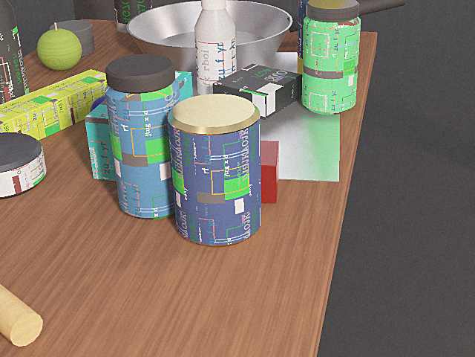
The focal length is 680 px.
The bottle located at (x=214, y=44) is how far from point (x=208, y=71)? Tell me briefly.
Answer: Close to 35mm.
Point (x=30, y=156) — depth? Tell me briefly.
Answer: Maybe 646mm.
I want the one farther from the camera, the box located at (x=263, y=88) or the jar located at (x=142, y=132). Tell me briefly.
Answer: The box, I'd say.
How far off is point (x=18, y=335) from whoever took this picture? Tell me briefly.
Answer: Around 459mm.
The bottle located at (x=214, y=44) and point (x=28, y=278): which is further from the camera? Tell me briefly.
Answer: Looks like the bottle located at (x=214, y=44).
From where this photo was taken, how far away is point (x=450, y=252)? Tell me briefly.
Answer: Estimated at 1926mm.
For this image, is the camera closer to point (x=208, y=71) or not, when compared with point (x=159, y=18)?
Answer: yes
